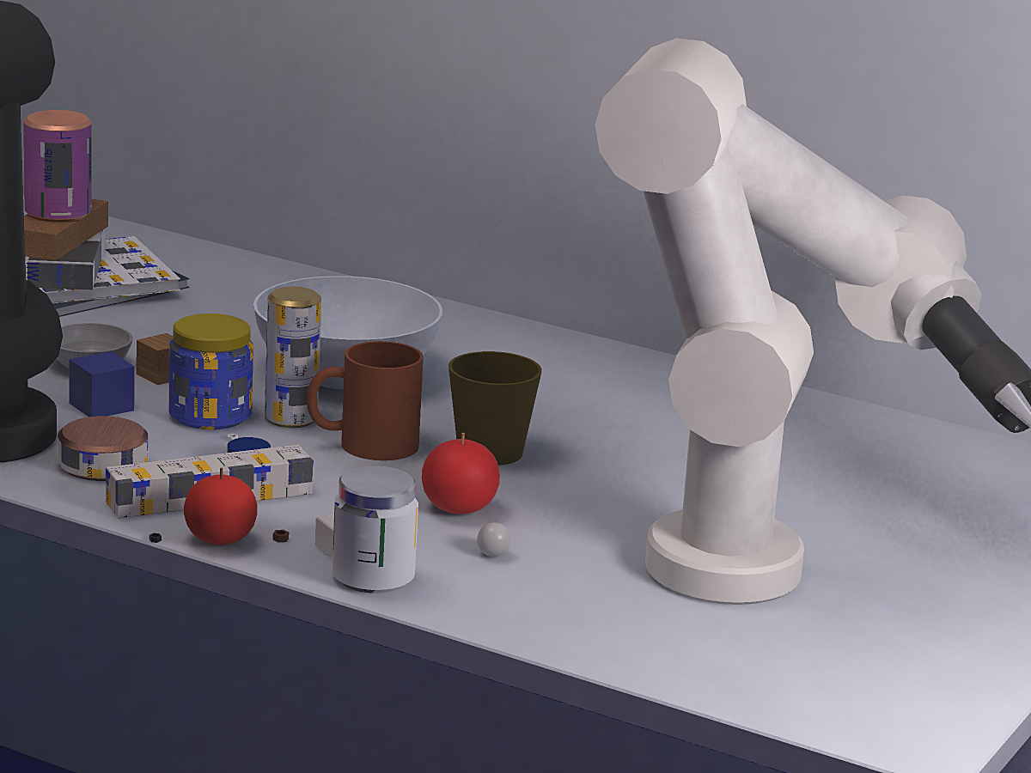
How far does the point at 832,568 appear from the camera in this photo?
7.998 feet

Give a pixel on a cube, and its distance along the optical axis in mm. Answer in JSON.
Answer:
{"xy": [101, 385], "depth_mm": 2660}

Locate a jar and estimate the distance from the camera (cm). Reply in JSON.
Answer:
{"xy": [210, 371], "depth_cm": 263.0}

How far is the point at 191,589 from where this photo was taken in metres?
3.387

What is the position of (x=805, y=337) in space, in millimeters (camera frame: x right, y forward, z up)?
(255, 2353, 43)

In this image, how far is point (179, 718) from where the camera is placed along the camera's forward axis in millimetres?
3461

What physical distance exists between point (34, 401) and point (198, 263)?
1.821 feet

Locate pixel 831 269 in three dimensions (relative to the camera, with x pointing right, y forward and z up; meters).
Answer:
(0.285, 2.418, 0.106)

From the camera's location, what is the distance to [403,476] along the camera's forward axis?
2339 mm

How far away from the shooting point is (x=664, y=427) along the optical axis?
8.975 feet

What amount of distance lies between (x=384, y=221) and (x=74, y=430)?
0.638 metres

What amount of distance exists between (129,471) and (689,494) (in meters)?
0.517

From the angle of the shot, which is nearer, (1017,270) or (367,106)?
(1017,270)

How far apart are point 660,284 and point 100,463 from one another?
0.705 metres

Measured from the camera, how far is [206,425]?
2.650 metres

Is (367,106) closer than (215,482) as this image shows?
No

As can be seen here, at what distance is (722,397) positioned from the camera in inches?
90.41

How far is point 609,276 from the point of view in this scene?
2.948 m

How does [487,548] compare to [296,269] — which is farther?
[296,269]
